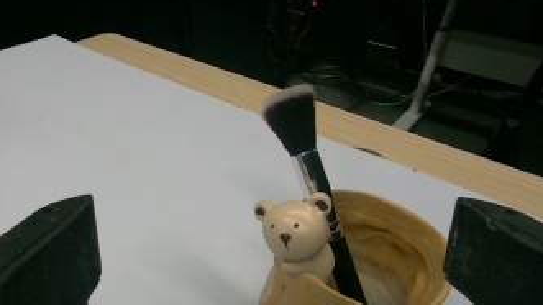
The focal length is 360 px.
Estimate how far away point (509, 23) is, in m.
1.271
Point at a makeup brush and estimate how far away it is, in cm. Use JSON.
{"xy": [287, 110], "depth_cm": 17.1}
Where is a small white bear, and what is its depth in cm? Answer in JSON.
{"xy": [296, 222], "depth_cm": 14.3}
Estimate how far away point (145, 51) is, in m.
0.592
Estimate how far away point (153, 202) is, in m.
0.296
